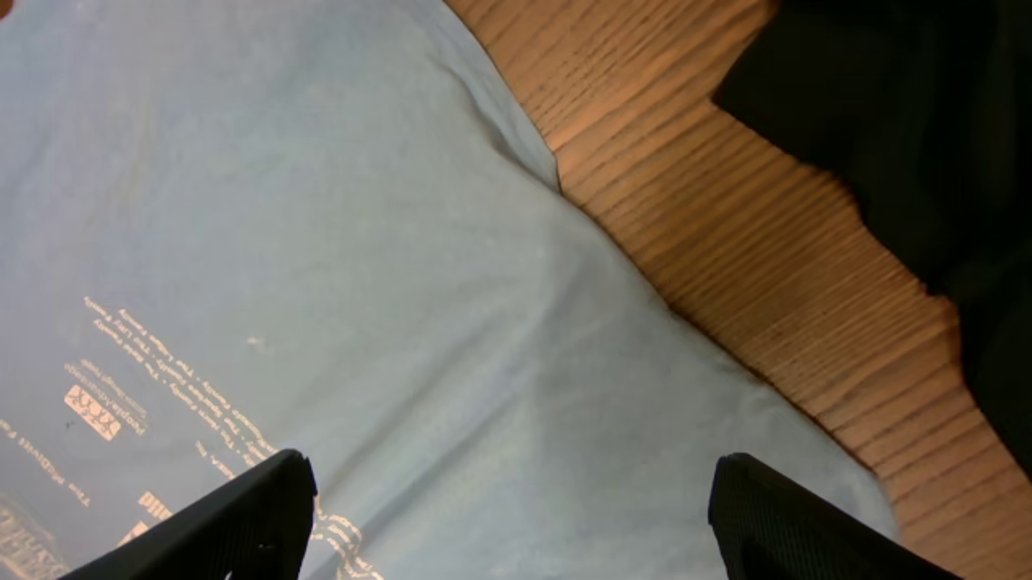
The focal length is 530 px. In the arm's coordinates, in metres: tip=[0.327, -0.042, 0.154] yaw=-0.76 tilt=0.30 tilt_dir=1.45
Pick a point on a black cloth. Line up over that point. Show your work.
Black cloth: pixel (879, 86)
Where the gripper would land: (574, 300)
Gap right in the image ≈ 0.116 m
Gap up in the image ≈ 0.093 m
Image right, in the arm's axes = (cos(yaw), sin(yaw)) = (cos(-0.76), sin(-0.76)) = (0.725, -0.689)
Image up, in the arm's axes = (-sin(yaw), cos(yaw)) = (0.689, 0.725)
Move = gap right * image right + gap up * image up = 0.116 * (0.725, -0.689) + 0.093 * (0.689, 0.725) = (0.148, -0.012) m
New position = tip + move = (0.327, -0.042) + (0.148, -0.012) = (0.475, -0.054) m
Distance to move = sqrt(0.148^2 + (-0.012)^2) = 0.148 m
Lined up before the move (within 0.02 m)? 0.148 >= 0.02, so no
